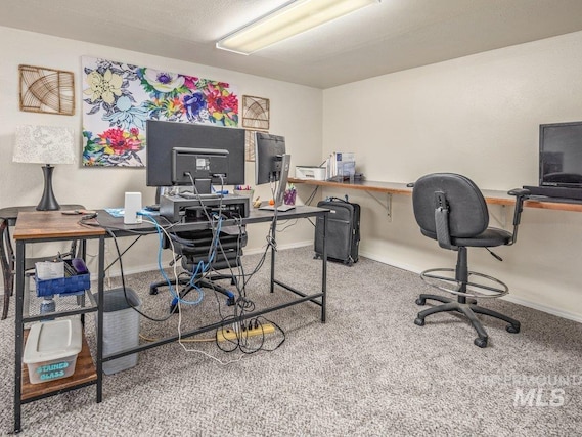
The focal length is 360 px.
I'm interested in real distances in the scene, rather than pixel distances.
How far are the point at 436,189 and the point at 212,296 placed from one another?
1.91 m

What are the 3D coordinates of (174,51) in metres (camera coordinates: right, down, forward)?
(-1.08, -1.54, 3.30)

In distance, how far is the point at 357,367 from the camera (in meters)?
2.03

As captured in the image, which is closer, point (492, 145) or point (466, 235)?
point (466, 235)

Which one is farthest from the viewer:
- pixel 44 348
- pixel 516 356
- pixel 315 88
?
pixel 315 88

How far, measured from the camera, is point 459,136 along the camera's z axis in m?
3.46

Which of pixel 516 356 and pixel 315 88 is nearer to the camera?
pixel 516 356

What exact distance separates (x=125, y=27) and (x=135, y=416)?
8.62 feet

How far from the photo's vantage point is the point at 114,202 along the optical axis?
337 cm

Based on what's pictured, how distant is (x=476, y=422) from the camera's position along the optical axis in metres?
1.63

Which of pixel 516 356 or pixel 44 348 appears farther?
pixel 516 356

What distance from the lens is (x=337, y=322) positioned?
2592mm

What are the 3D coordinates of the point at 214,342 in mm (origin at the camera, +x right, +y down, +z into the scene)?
(-481, 773, 2242)

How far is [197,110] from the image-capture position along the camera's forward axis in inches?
147

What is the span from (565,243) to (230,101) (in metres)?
3.33

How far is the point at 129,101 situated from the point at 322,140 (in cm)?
252

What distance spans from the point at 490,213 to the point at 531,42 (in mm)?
1393

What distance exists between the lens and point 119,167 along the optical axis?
3367 millimetres

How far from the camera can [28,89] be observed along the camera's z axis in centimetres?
286

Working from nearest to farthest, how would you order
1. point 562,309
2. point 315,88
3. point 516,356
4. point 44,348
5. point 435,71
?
point 44,348 → point 516,356 → point 562,309 → point 435,71 → point 315,88

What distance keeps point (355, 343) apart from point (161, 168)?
1580 millimetres

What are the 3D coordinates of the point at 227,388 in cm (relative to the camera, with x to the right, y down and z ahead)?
(-32, 85, 179)

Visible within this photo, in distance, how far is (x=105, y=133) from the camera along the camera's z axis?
10.6ft
